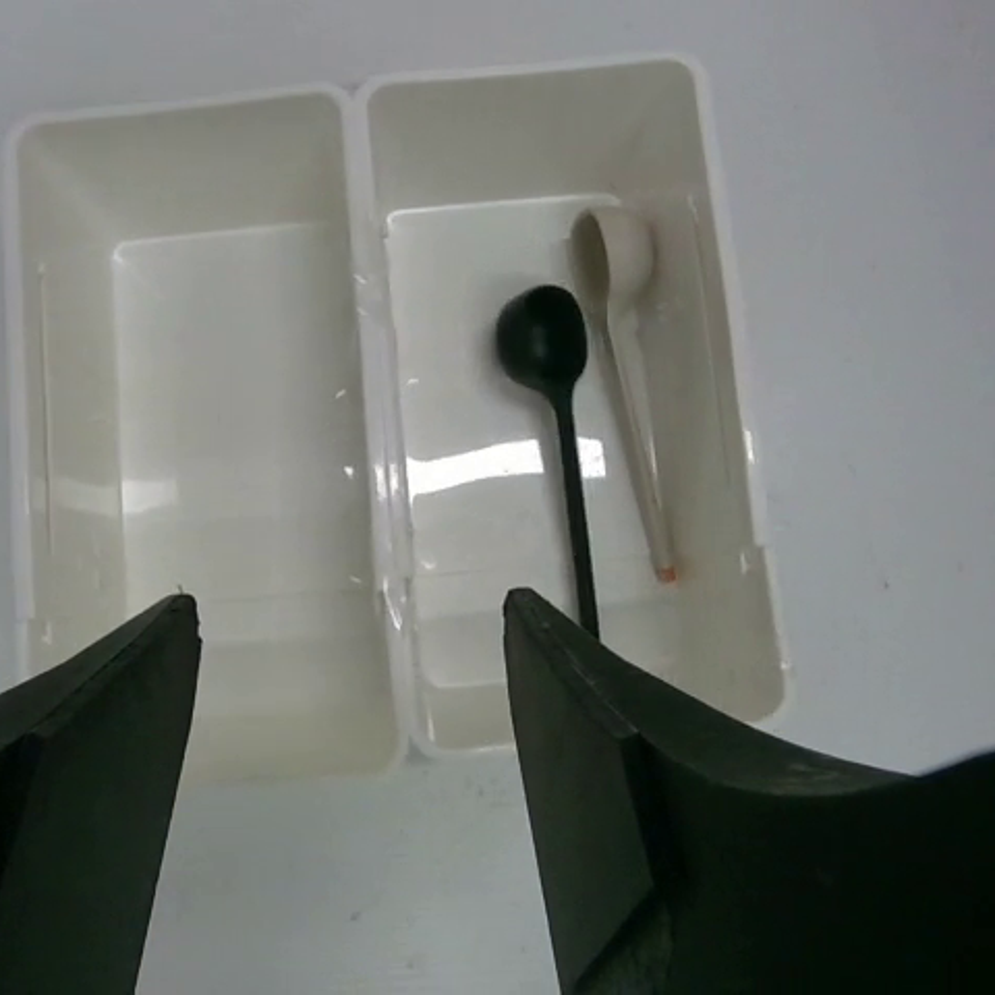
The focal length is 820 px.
(1) Sideways move to line up with the black spoon, please. Reply in plain English.
Solution: Roughly 3.1 inches to the right.
(2) Robot, how far forward along the tool axis is the black spoon from your fingertips? Reply in plain English.
Solution: 8.6 inches more.
